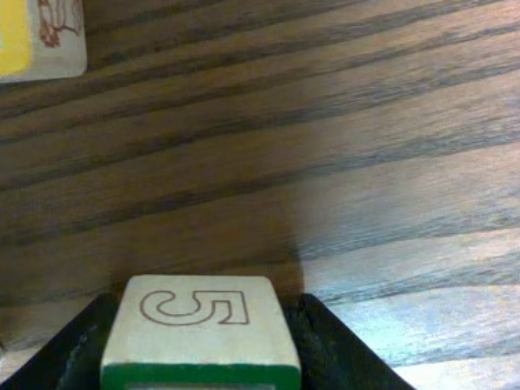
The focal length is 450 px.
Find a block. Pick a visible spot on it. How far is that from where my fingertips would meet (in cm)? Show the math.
Where the fingertips would meet: at (196, 320), depth ≈ 9.5 cm
Block: at (199, 354), depth ≈ 6.8 cm
Forward = object depth - fingertip depth = 6.8 - 9.5 = -2.7 cm
Right of the fingertips ≈ 0.1 cm
Down from the fingertips ≈ -0.4 cm
Straight-line distance = √(forward² + right² + down²) = √((-2.7)² + 0.1² + (-0.4)²) = 2.7 cm
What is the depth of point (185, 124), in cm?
8.9
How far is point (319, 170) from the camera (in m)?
0.09
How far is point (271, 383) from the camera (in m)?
0.07
